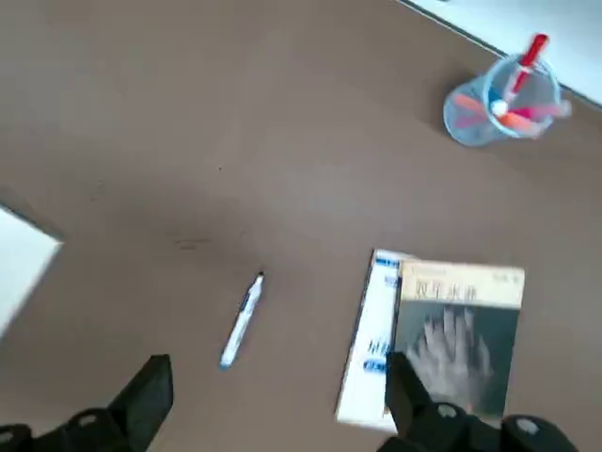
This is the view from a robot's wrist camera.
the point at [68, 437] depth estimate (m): 0.090
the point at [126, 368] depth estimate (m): 0.478
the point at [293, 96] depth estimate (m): 0.476
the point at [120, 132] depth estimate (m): 0.461
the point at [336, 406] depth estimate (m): 0.502
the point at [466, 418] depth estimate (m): 0.093
